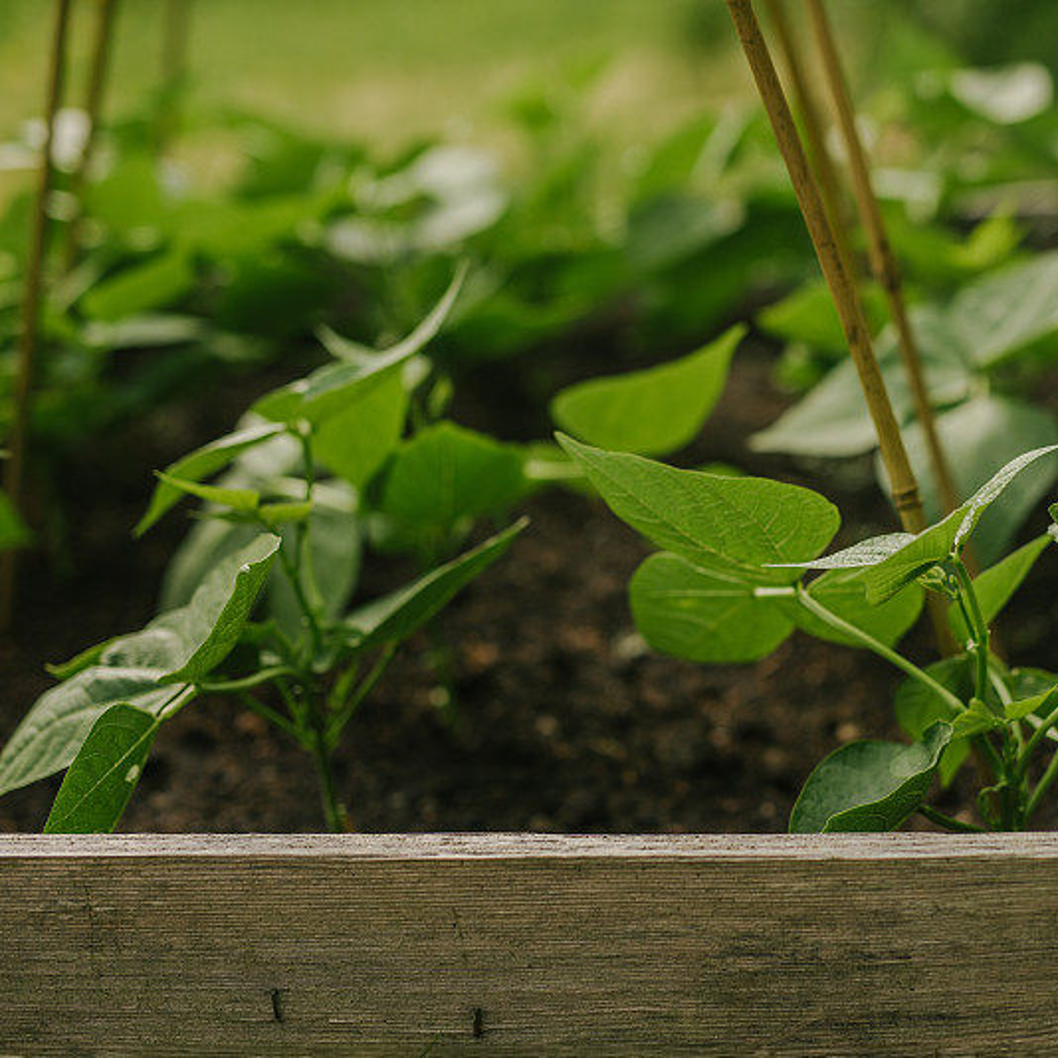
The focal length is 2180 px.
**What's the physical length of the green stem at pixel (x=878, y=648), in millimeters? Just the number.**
74

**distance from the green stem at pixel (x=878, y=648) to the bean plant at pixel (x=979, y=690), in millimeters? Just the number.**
46

